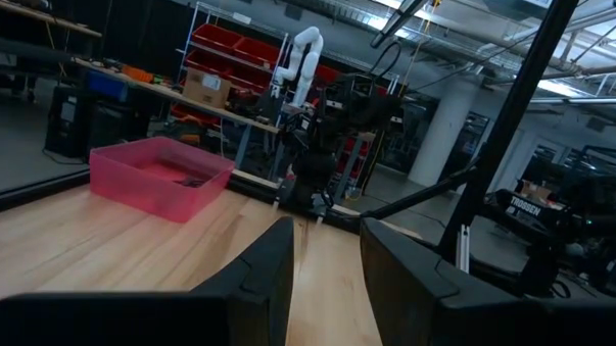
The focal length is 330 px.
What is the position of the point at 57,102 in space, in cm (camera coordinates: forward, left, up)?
(256.7, 197.3, 55.5)

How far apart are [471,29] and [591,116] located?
2.18 meters

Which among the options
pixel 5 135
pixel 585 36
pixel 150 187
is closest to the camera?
pixel 150 187

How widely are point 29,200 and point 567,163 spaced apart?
5918 millimetres

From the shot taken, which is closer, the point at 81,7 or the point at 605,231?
the point at 605,231

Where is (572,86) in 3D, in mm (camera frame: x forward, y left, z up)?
(4636, -3700, 1214)

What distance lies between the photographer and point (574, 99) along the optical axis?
15.127 ft

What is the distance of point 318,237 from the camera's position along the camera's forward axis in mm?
677

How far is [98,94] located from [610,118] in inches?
245.39

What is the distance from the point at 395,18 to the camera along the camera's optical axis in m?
4.53

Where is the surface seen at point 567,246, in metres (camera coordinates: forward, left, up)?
(0.753, -0.595, -0.169)

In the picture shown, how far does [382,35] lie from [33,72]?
424.1 centimetres

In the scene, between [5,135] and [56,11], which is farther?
[56,11]

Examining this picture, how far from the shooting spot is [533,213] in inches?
32.54

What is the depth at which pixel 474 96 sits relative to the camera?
16.355 ft

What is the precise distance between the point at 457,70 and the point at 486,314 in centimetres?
556.1

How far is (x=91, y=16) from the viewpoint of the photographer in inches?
135.29

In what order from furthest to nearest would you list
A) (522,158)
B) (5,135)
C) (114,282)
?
(522,158)
(5,135)
(114,282)

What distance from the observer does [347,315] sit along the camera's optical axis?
0.45 metres

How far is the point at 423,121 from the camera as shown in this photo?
5079 mm

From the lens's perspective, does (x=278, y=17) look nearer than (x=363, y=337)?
No

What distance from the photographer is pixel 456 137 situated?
4.98 m

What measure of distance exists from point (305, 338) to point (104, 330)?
386 millimetres
